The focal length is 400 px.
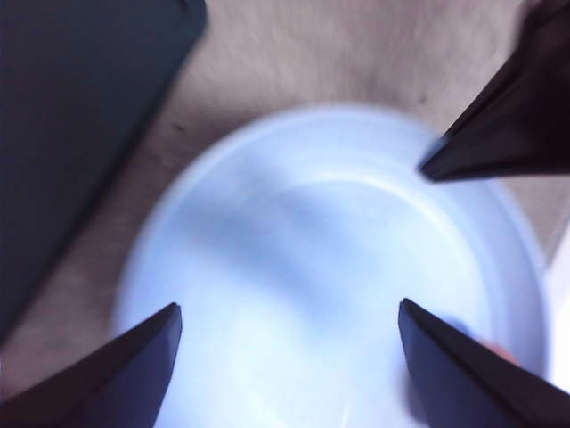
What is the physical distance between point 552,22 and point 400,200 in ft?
0.491

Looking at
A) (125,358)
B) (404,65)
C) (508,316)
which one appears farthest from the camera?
(404,65)

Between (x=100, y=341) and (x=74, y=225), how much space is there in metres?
0.068

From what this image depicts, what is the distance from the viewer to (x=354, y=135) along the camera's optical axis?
247mm

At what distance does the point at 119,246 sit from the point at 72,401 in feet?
0.586

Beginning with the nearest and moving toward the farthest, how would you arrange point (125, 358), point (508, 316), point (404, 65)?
1. point (125, 358)
2. point (508, 316)
3. point (404, 65)

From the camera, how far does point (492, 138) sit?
0.137 m

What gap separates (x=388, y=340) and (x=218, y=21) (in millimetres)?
230

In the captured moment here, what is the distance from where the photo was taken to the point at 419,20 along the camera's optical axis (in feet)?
0.951

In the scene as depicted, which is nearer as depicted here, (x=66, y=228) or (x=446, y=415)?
(x=446, y=415)

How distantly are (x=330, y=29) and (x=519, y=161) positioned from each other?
0.190 m

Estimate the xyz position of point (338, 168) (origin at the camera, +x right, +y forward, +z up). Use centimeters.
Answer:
(2.7, 25.7, 2.9)

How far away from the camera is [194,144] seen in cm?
25.5

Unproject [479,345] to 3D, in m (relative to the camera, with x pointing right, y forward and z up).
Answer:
(0.043, 0.095, -0.031)

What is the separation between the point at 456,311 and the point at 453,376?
16.8 centimetres

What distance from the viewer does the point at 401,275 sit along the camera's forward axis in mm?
243

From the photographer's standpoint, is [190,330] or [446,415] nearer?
[446,415]

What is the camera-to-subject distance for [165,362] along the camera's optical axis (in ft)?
0.360

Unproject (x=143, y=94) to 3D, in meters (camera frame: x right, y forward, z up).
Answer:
(-0.095, 0.252, 0.074)

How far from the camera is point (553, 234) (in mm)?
275

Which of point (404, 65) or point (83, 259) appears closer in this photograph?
point (83, 259)

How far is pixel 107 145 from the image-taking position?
24.5 cm

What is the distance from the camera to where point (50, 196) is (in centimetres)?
23.5
